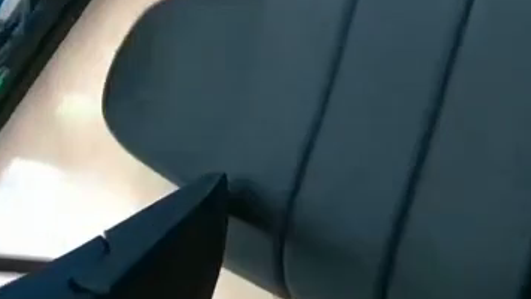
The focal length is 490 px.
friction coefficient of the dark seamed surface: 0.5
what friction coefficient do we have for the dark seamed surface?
0.5
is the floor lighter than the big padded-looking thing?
Yes, the floor is clearly lighter.
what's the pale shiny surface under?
It's under the large dark grey object with seam lines.
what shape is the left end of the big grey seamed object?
It's rounded, like a blunt curved tip.
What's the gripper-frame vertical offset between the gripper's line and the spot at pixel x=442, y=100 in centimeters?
up by 2.7 centimetres
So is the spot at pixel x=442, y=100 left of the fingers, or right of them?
right
